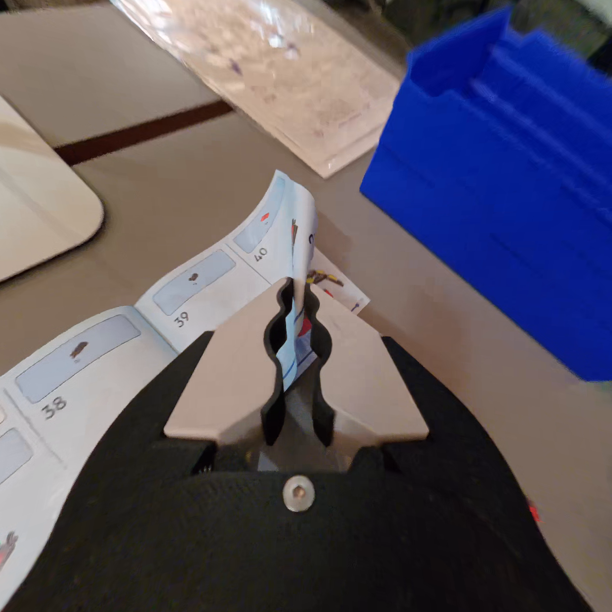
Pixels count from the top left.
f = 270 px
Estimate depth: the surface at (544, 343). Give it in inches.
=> around 9.4 inches
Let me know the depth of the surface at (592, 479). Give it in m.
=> around 0.202 metres
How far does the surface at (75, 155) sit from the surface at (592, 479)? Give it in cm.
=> around 45.1 centimetres
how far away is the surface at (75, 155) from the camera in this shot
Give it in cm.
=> around 19.9 centimetres
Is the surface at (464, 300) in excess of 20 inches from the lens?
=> no
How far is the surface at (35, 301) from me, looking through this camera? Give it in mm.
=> around 154 millimetres
